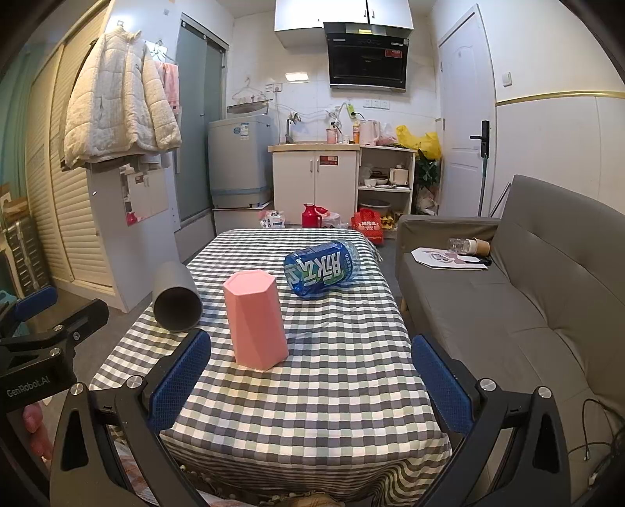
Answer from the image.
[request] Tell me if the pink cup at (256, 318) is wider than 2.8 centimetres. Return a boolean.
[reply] True
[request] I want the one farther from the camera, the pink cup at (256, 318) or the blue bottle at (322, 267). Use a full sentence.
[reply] Of the pair the pink cup at (256, 318) and the blue bottle at (322, 267), the one farther out is the blue bottle.
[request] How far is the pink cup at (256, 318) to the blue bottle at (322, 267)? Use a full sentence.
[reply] distance from the pink cup at (256, 318) to the blue bottle at (322, 267) is roughly 158 millimetres
